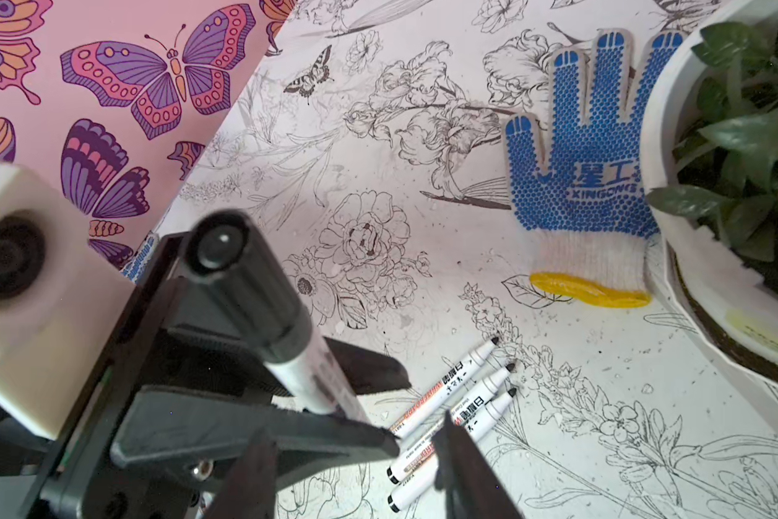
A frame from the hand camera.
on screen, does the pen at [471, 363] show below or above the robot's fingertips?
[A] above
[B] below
A
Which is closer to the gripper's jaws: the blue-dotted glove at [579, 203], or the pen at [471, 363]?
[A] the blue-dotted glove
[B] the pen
B
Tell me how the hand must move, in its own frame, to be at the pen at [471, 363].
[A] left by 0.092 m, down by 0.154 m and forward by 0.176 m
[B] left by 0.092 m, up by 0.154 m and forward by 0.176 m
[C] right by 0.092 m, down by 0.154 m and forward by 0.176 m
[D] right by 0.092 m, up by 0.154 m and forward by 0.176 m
C
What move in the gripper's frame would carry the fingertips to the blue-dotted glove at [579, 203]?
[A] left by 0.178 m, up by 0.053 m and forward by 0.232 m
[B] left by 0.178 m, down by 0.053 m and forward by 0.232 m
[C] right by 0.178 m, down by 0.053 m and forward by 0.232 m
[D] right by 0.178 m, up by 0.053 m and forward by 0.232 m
C
